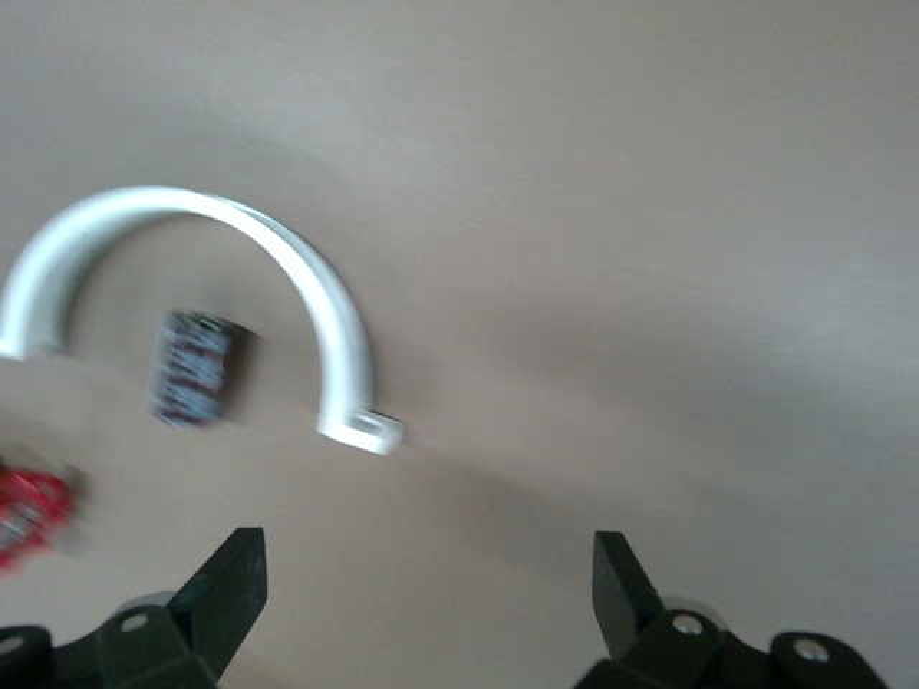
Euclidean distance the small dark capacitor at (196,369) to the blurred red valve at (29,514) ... 0.122m.
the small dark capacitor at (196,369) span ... 0.052m.
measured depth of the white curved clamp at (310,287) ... 0.233m.
